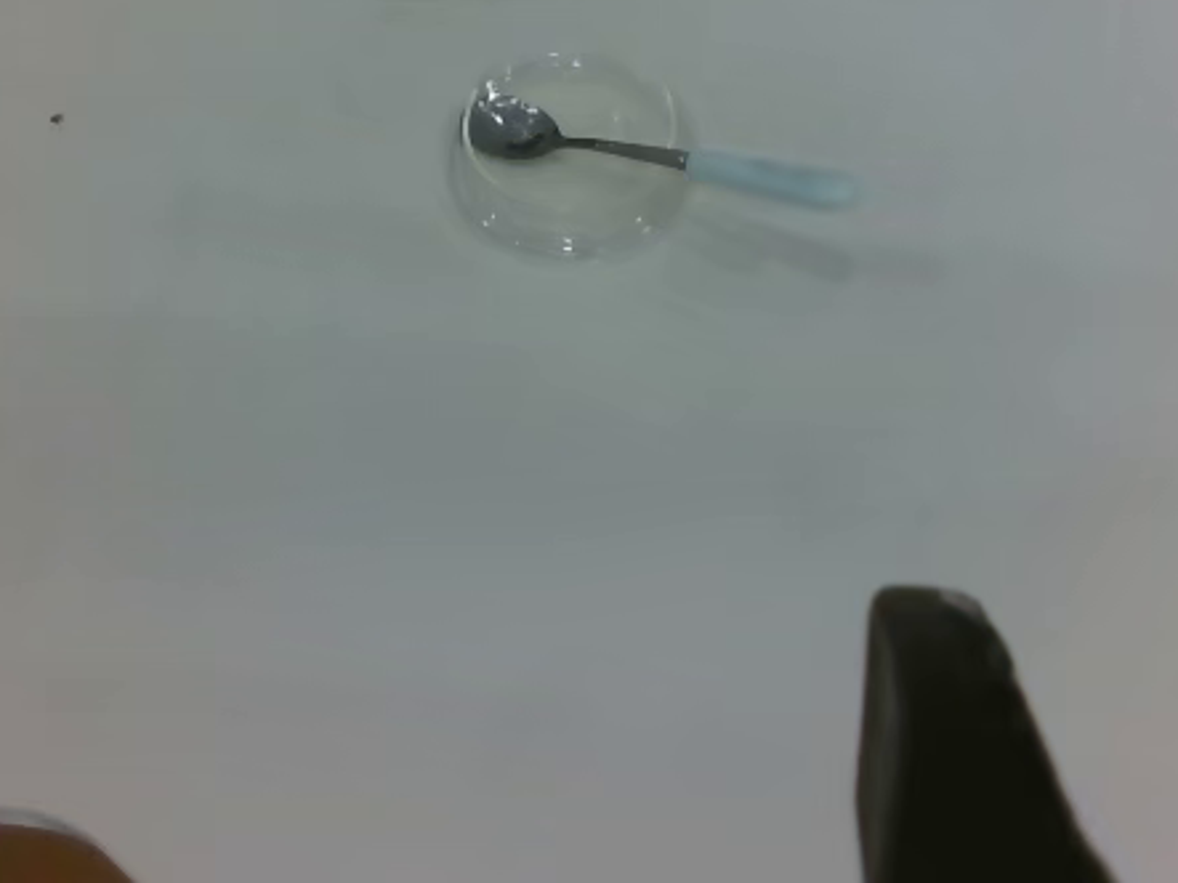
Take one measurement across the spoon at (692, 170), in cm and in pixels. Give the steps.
True size ≈ 13.4 cm
Opposite edges: (470, 118), (845, 207)
Size in the image = √((845 - 470)² + (207 - 118)²) = 385 px
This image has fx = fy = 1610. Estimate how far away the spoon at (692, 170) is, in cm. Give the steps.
Depth = focal length × true size / size in the image = 1610 × 13.4 / 385 = 56.0 cm
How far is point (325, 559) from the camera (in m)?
0.493
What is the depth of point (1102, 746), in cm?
45.6
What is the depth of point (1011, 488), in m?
0.497
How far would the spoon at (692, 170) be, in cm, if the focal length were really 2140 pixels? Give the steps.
Depth = focal length × true size / size in the image = 2140 × 13.4 / 385 = 74.5 cm
